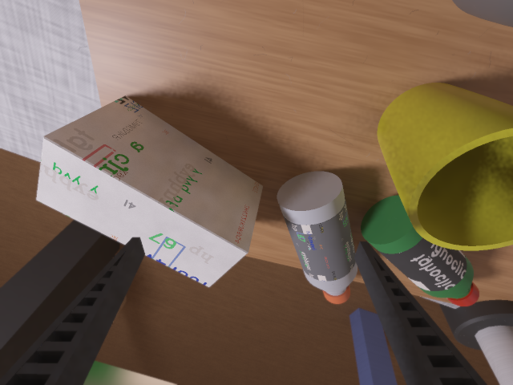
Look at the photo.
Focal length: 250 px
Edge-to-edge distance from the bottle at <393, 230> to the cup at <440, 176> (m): 0.02
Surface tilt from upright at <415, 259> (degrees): 90
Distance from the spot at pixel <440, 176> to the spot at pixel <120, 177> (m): 0.23
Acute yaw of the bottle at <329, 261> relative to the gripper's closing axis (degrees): 69
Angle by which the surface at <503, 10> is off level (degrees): 88
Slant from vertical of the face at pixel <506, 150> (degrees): 3
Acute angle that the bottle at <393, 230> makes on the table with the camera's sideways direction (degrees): 42
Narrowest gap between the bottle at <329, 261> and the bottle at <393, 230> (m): 0.01
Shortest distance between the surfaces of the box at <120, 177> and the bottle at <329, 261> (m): 0.02
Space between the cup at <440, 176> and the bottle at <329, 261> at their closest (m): 0.04
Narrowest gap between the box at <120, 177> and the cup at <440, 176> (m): 0.10
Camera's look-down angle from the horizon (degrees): 53
